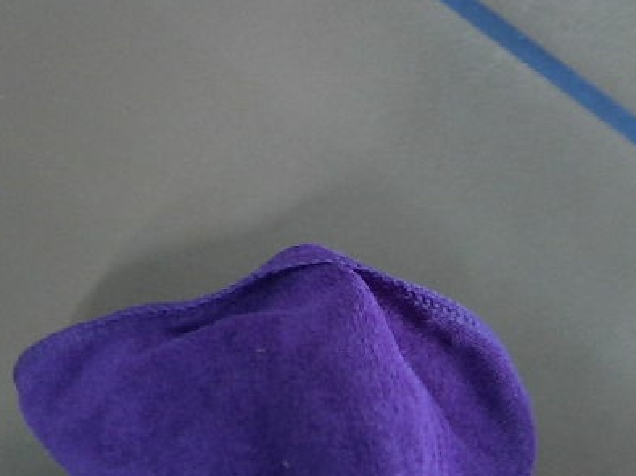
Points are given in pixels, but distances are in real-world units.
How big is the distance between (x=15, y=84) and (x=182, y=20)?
0.248 ft

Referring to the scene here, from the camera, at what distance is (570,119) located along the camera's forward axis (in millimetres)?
329

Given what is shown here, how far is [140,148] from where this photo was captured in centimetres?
31.3

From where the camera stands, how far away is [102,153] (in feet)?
1.022

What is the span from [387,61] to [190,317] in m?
0.143

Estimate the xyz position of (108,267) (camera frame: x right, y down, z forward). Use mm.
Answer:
(-86, 12, 307)

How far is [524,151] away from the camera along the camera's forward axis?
1.070ft

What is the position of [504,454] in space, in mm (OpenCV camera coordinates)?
(60, 69, 242)

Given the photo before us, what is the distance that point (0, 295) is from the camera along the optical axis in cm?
30.3

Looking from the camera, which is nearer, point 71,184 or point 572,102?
point 71,184

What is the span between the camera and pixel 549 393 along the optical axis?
0.317m

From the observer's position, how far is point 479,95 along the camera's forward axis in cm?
32.7

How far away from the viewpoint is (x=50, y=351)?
0.262 metres

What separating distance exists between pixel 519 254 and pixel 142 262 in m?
0.160

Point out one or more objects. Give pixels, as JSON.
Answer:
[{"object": "cloth", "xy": [282, 444]}]

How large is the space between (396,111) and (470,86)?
3.5cm
